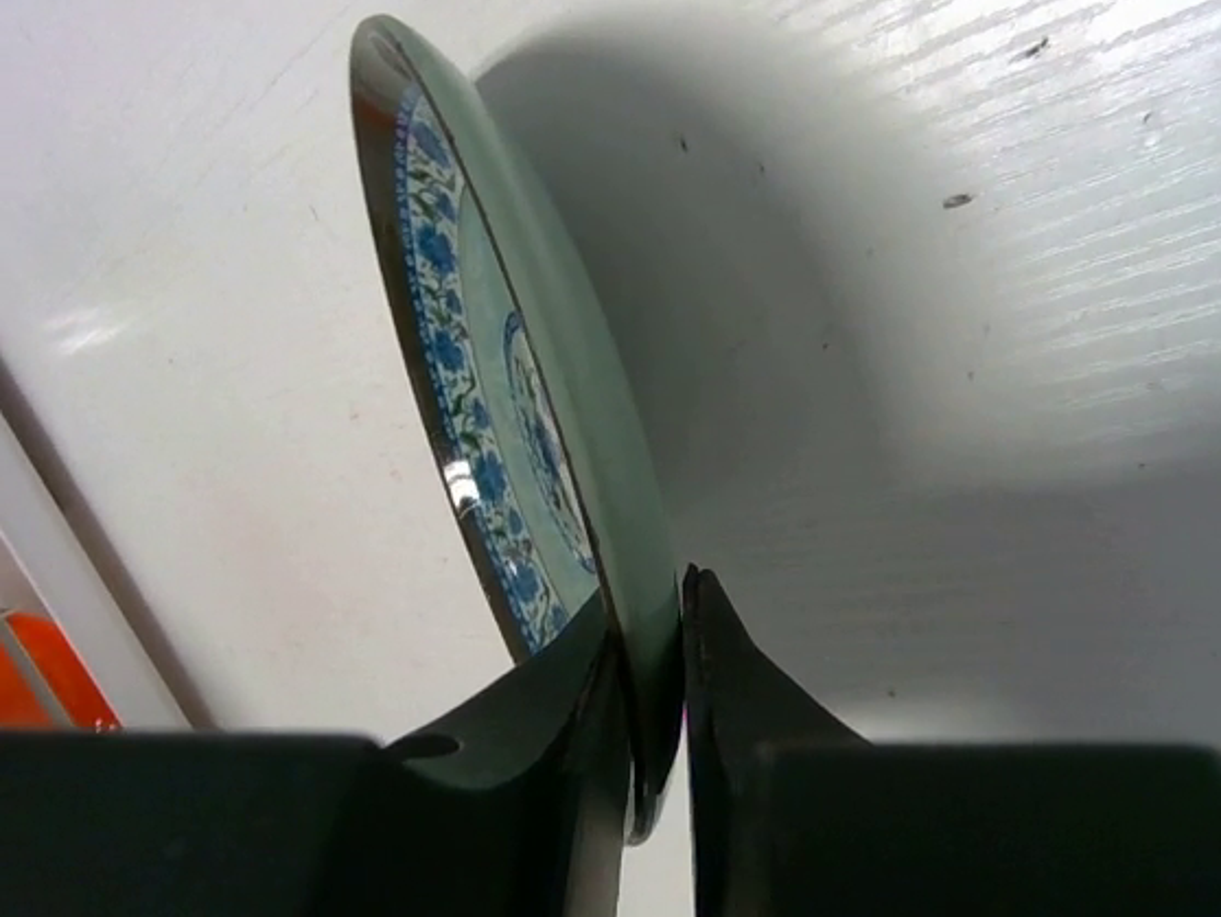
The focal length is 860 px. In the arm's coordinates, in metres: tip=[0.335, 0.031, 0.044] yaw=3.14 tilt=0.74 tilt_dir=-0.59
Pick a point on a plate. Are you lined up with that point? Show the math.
Plate: pixel (517, 381)
Spot straight below the gripper: (769, 514)
Gap right in the image ≈ -0.056 m
Gap up in the image ≈ 0.019 m
Image right, in the arm's axes = (cos(yaw), sin(yaw)) = (cos(3.14), sin(3.14)) = (-1.000, 0.002)
Image up, in the arm's axes = (-sin(yaw), cos(yaw)) = (-0.002, -1.000)
Move = gap right × image right + gap up × image up = -0.056 × (-1.000, 0.002) + 0.019 × (-0.002, -1.000) = (0.056, -0.019) m
Goal = tip + move = (0.335, 0.031) + (0.056, -0.019) = (0.391, 0.012) m
Distance to move = √(0.056² + (-0.019)²) = 0.059 m
Lined up (within 0.02 m)? 0.059 ≥ 0.02, so no
